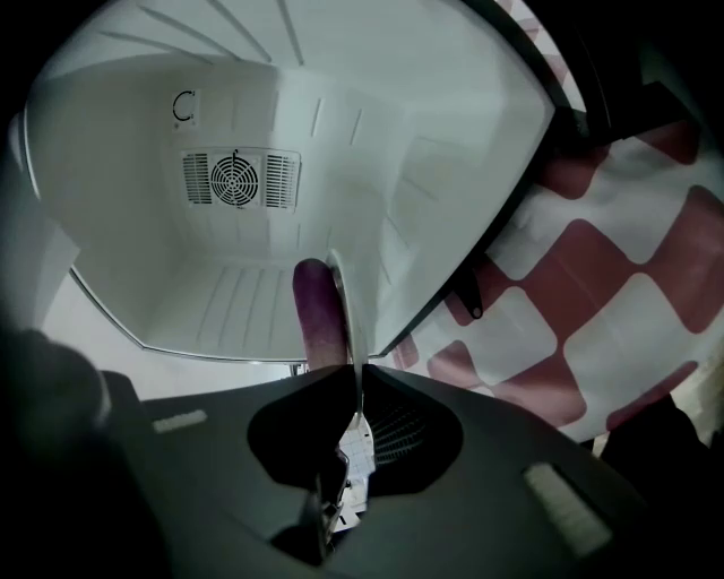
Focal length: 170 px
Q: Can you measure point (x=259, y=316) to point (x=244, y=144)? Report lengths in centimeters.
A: 28.3 centimeters
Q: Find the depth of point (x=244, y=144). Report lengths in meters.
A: 0.183 meters
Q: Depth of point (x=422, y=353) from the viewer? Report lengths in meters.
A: 0.264 meters
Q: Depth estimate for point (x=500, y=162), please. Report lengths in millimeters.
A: 99 millimeters
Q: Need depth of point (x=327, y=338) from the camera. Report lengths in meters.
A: 0.127 meters
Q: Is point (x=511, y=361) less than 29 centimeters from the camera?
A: Yes
